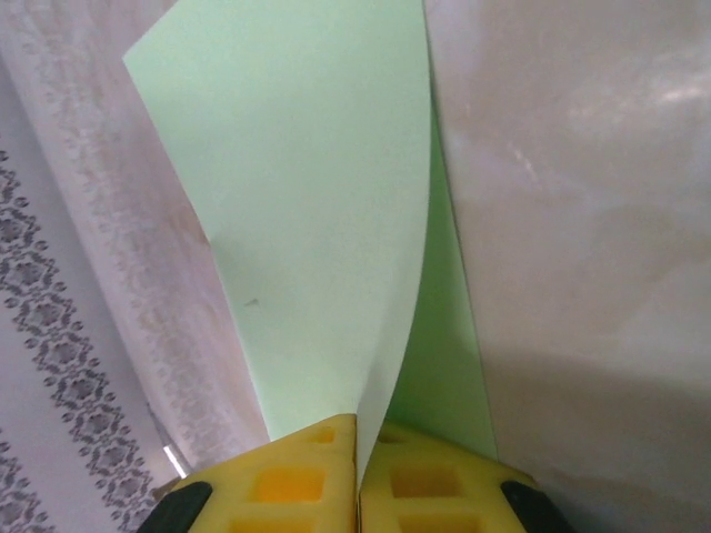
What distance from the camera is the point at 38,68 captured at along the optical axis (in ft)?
1.003

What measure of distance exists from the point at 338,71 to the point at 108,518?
31.73 inches

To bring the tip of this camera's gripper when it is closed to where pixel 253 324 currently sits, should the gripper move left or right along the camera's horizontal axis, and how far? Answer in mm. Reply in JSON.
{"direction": "left", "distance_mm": 32}

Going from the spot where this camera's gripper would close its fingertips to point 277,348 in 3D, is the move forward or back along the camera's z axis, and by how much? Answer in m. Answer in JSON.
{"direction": "forward", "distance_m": 0.031}

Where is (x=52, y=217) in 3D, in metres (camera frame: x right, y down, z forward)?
(-0.400, -0.072, 0.571)

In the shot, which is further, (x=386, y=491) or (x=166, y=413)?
(x=166, y=413)

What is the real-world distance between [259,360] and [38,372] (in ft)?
1.970

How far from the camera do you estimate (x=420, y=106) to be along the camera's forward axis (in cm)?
5.4

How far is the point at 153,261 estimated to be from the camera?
22.5cm

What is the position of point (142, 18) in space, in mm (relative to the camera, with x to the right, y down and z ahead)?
(-58, -69, 117)

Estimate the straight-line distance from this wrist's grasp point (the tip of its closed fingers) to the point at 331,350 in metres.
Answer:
0.019

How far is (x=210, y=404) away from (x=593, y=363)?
0.235 meters

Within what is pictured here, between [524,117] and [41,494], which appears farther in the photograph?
[41,494]

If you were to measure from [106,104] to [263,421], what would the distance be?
15.0cm

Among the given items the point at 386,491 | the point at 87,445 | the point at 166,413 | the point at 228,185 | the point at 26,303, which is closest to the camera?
the point at 386,491

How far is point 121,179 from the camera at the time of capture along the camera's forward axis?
0.709ft

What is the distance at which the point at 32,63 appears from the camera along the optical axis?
1.045 ft

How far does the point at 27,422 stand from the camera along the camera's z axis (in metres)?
0.581

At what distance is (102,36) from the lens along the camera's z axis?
0.154 metres

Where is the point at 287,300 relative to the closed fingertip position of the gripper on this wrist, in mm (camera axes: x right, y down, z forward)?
(-17, -28, 13)

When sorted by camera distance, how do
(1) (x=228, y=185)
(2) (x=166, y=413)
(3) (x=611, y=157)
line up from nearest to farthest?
(3) (x=611, y=157) → (1) (x=228, y=185) → (2) (x=166, y=413)

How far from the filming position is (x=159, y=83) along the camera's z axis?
0.398 ft

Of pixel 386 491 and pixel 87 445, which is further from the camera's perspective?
pixel 87 445

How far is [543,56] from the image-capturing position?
0.041 meters

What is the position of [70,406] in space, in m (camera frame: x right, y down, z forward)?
(-0.401, 0.191, 0.608)

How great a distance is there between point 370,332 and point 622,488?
0.044 m
